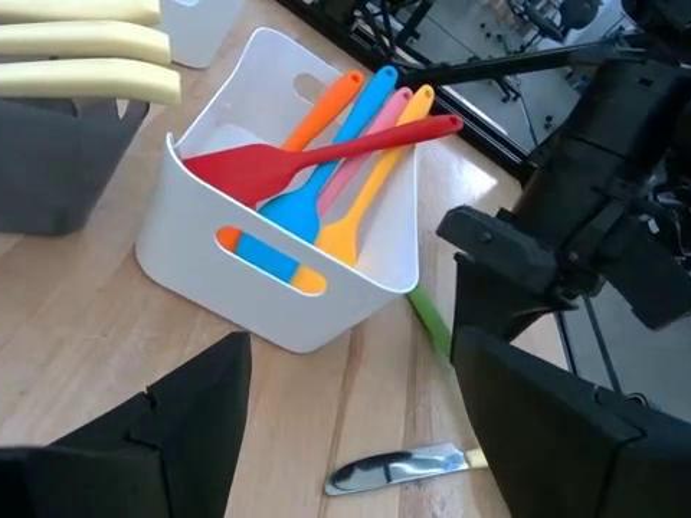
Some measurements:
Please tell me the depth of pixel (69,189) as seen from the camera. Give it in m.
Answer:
0.199
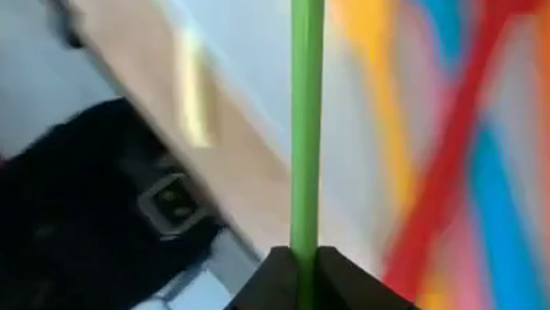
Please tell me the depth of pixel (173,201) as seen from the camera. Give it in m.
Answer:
0.428
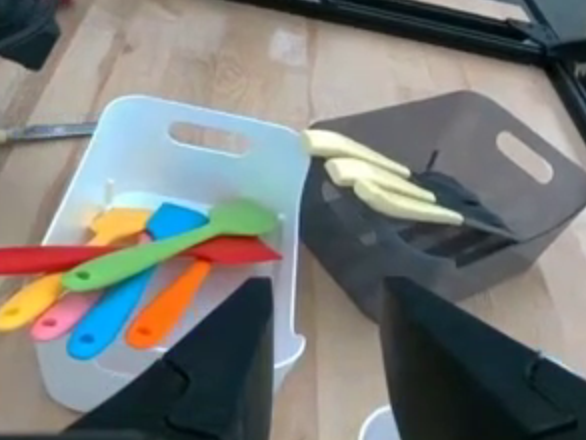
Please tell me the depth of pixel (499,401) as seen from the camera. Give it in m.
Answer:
0.065
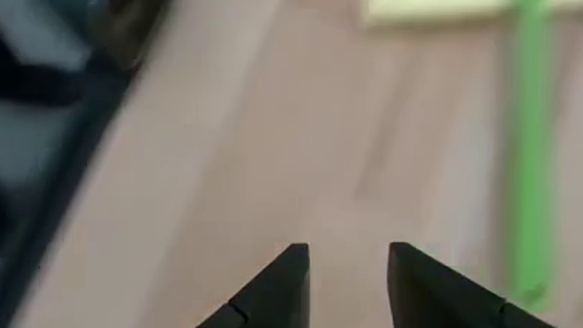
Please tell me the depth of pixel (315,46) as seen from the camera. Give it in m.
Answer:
0.205
